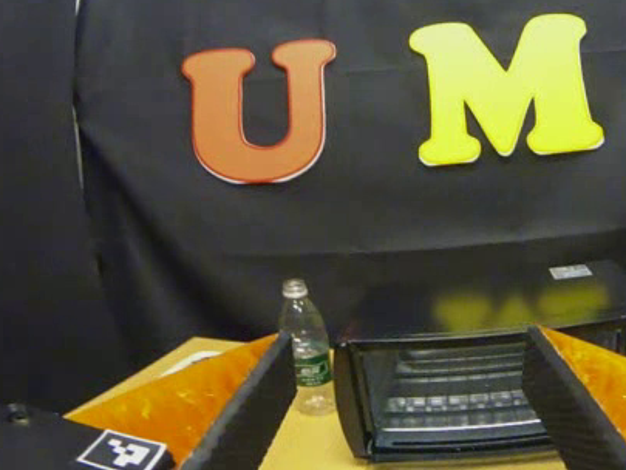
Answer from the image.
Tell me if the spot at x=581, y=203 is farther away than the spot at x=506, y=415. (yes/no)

Yes

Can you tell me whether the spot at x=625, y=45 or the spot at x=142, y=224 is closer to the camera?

The spot at x=625, y=45

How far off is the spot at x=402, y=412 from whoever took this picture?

Approximately 540 millimetres

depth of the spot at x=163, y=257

Approximately 1012 millimetres

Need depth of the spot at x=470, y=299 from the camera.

Approximately 529 millimetres

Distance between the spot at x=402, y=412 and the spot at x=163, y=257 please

Approximately 647 millimetres

